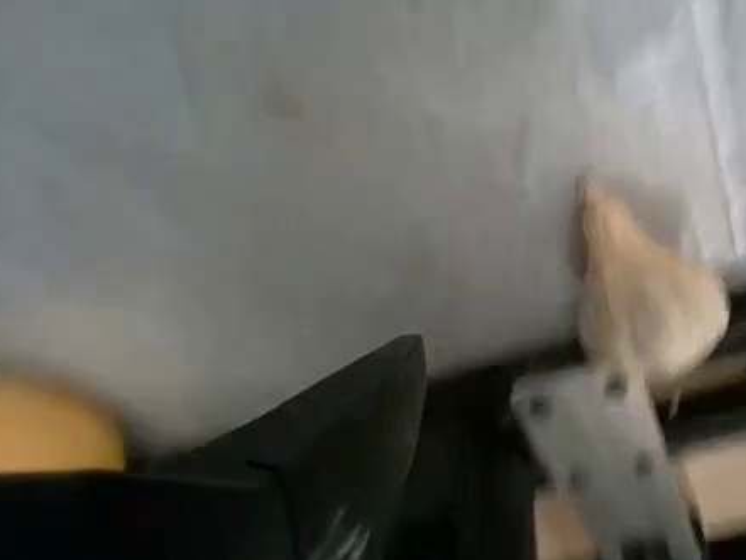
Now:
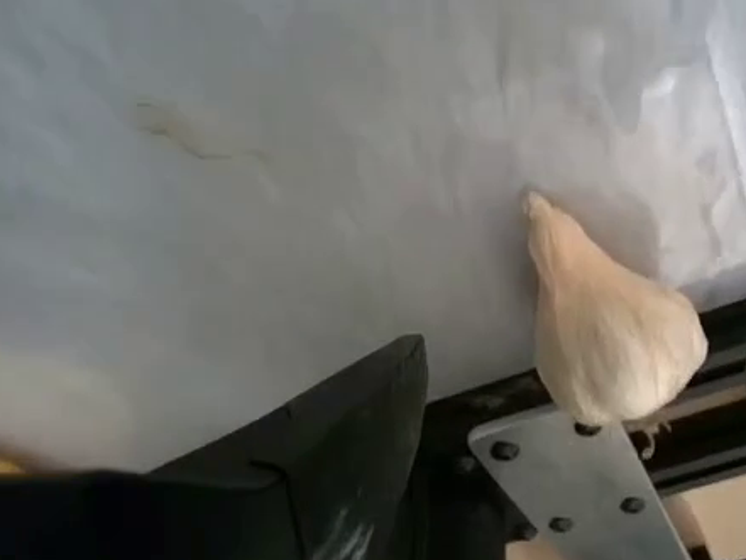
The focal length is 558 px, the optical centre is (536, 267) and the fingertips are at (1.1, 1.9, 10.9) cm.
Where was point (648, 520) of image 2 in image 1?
[657, 481]
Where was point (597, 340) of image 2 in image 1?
[642, 306]
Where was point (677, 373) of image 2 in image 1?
[708, 336]
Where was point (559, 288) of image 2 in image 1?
[608, 262]
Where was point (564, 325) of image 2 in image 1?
[612, 293]
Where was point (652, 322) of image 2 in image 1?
[688, 294]
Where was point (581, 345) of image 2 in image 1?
[627, 309]
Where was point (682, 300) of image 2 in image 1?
[712, 278]
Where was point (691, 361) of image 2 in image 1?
[718, 330]
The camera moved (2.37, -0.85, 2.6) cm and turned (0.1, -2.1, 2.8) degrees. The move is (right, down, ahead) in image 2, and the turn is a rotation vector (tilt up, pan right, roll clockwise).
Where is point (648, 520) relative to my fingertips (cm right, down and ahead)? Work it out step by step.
Match in image 1: (657, 481)
Lens distortion: small
With the camera's turn undone = (657, 481) rotated by (-0.1, 2.1, -2.8) degrees = (689, 477)
Parallax in y = 477 − 520 = -43 px
Pixels from centre = 477 − 267 = 210 px
Depth = (focal length × move down − pixels from centre × move ahead) / parallax = (558 × (-0.85) − 210 × 2.6) / (-43) = (-474.3 − 546) / (-43) = -1020.3 / (-43) = 23.7 cm
Right of the camera = (x − centre x) × depth / focal length = (648 − 536) × 23.7 / 558 = 4.8 cm
Down from the camera = (y − centre y) × depth / focal length = (520 − 267) × 23.7 / 558 = 10.7 cm
From the fingertips = (right, down, depth) − fingertips = (4.8, 10.7, 23.7) − (1.1, 1.9, 10.9) = (3.7, 8.8, 12.8) cm
Would the fingertips close on that exact spot? no
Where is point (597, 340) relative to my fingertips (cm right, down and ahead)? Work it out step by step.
Match in image 1: (642, 306)
Lens distortion: small
With the camera's turn undone = (642, 306) rotated by (-0.1, 2.1, -2.8) degrees = (665, 302)
Parallax in x = 665 − 597 = 68 px
Pixels from centre = 665 − 536 = 129 px
Depth = (focal length × move right − pixels from centre × move ahead) / parallax = (558 × 2.37 − 129 × 2.6) / 68 = (1322.46 − 335.4) / 68 = 987.06 / 68 = 14.5 cm
Right of the camera = (x − centre x) × depth / focal length = (597 − 536) × 14.5 / 558 = 1.6 cm
Down from the camera = (y − centre y) × depth / focal length = (340 − 267) × 14.5 / 558 = 1.9 cm
From the fingertips = (right, down, depth) − fingertips = (1.6, 1.9, 14.5) − (1.1, 1.9, 10.9) = (0.5, 0.0, 3.6) cm
Would the fingertips close on that exact spot? no
